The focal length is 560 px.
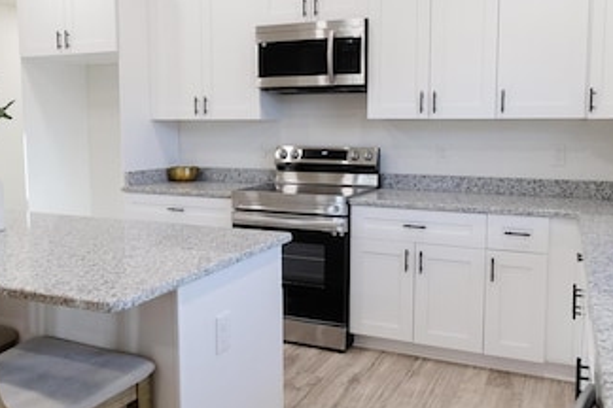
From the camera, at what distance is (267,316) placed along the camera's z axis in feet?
6.81

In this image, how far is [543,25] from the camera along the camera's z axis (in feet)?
9.56

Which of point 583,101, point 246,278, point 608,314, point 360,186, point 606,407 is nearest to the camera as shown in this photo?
point 606,407

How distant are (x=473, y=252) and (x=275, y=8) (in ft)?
6.53

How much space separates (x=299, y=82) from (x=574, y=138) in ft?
5.56

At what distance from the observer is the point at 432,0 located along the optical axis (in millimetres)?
3158

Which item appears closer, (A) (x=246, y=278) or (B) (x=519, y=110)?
(A) (x=246, y=278)

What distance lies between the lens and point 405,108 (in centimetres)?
332

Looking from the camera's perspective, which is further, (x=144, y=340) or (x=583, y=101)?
(x=583, y=101)

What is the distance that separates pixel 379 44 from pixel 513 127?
98 cm

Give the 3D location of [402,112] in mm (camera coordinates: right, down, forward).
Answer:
(589, -562, 3336)

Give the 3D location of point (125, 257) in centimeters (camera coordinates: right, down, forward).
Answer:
(-56, 16, 176)

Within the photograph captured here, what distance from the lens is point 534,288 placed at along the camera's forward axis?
9.31 feet

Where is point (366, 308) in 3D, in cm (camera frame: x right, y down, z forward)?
(36, 61, 326)

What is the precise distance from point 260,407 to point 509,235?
1572 mm

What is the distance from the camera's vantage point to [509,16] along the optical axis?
118 inches

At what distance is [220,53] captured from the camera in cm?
382

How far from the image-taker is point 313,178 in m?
3.82

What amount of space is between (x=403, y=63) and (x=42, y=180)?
2928mm

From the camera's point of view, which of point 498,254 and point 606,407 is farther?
point 498,254

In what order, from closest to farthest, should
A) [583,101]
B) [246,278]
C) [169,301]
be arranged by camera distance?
1. [169,301]
2. [246,278]
3. [583,101]

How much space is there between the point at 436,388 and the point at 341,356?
0.62 metres

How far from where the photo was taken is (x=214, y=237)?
2065mm
